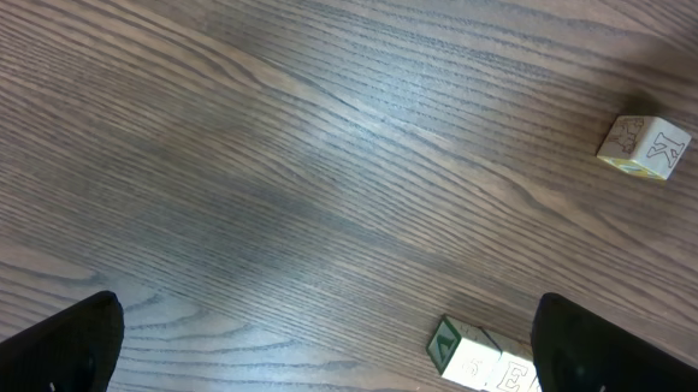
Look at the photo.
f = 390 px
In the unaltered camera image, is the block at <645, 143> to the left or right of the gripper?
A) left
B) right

B

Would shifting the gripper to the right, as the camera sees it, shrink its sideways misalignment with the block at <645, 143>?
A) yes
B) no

A

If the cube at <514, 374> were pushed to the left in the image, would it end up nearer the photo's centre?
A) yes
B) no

A

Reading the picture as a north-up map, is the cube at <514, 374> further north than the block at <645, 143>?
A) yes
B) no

B

